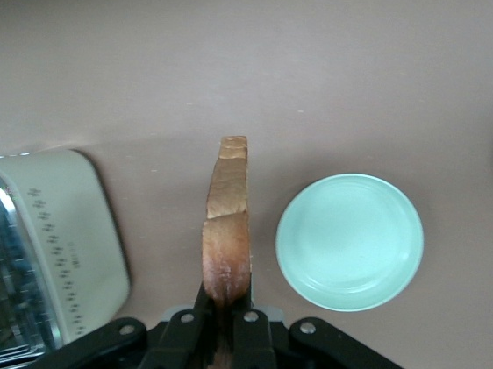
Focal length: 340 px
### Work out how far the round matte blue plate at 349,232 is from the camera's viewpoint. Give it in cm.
48.6 centimeters

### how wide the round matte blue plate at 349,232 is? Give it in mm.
203 millimeters

